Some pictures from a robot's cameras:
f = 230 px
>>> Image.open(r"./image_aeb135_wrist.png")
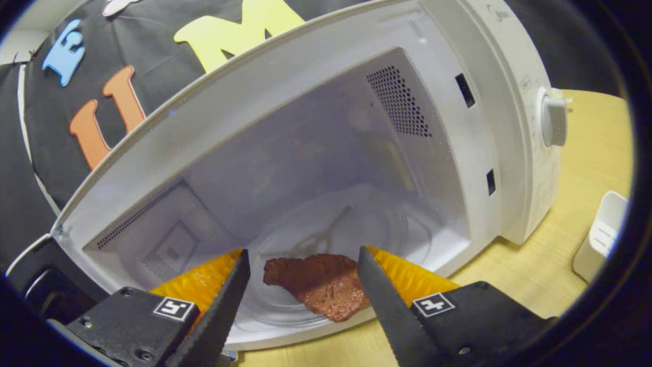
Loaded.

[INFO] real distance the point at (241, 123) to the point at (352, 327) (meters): 0.23
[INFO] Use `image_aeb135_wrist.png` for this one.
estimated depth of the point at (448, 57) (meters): 0.10
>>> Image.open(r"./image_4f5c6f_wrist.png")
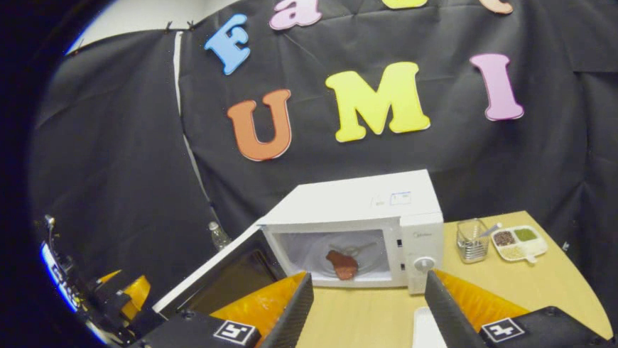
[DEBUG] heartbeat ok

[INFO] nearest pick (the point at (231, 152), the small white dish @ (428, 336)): small white dish @ (428, 336)
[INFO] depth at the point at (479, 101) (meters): 0.62
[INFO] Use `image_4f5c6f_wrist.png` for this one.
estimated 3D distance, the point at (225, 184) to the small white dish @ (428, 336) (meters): 1.11
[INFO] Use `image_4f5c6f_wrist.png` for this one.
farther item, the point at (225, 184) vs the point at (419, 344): point at (225, 184)
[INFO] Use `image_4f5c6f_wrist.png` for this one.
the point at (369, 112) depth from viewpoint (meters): 0.82
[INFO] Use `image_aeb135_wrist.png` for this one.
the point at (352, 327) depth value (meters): 0.18
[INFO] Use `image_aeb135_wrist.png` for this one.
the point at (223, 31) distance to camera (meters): 0.43
